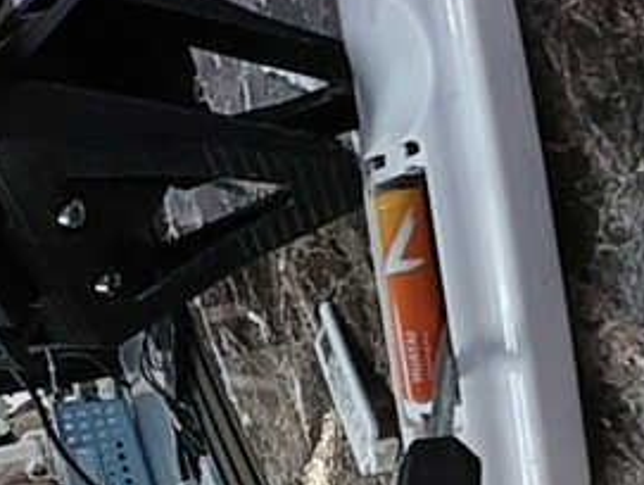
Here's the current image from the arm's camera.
How far from the camera would you say pixel (526, 395) is, in inches? Tell me briefly. 5.5 inches.
What depth does the camera see pixel (200, 129) at, in inches? Tell me briefly. I'd estimate 6.5 inches.
Work out how far pixel (538, 414) is from pixel (108, 421). Measure in inches. Tell me briefly. About 29.6 inches.
For this image, determine the depth of pixel (181, 303). Measure in inches. Tell me briefly. Close to 7.4 inches.
What's the straight distance from pixel (638, 338) over to pixel (526, 395), in inches? Tell me briefly. ~0.9 inches
